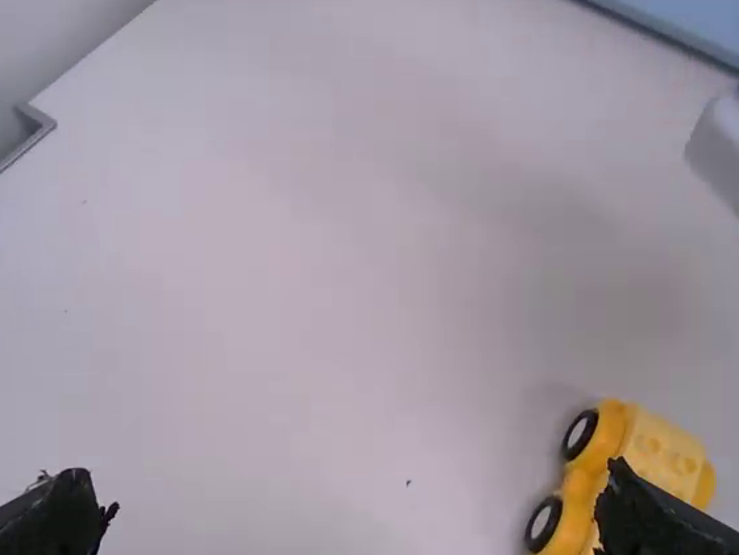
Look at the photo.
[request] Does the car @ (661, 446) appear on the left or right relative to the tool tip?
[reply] Right
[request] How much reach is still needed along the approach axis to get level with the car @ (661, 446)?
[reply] 10.8 centimeters
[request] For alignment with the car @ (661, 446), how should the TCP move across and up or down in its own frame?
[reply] 14.2 centimeters to the right, 8.1 centimeters down
